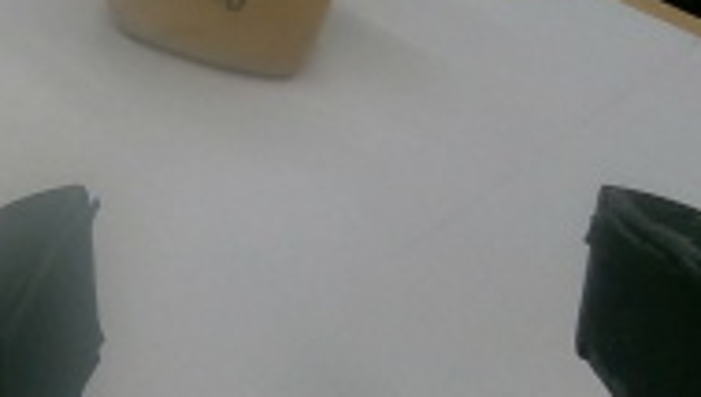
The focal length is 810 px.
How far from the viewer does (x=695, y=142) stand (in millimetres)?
334

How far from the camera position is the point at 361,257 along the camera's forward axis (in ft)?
0.729

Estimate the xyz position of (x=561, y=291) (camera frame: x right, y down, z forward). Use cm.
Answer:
(5.9, 2.6, 23.4)

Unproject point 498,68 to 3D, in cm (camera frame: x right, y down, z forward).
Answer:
(6.1, -5.4, 34.4)

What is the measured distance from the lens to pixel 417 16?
369 millimetres

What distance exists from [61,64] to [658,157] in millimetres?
221

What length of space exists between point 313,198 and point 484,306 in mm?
58

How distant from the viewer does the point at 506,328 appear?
0.705ft

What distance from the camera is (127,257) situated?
0.198 metres

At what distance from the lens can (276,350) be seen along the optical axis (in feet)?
0.615

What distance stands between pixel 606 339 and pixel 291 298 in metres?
0.114

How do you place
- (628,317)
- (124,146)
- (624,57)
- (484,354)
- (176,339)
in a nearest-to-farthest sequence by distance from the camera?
1. (628,317)
2. (176,339)
3. (484,354)
4. (124,146)
5. (624,57)

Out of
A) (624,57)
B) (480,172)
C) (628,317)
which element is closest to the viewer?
(628,317)

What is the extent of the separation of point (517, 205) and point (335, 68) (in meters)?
0.089

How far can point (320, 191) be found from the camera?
24.3cm

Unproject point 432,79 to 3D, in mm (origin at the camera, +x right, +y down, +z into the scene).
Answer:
(31, -46, 320)

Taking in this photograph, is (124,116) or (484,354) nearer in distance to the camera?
(484,354)

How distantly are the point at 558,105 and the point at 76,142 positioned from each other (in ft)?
0.628

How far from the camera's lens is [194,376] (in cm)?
17.4

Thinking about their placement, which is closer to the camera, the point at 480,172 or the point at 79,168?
the point at 79,168

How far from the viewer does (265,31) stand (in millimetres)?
276

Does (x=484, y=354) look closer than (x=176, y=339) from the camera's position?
No

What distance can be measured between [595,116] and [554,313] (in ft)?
0.422
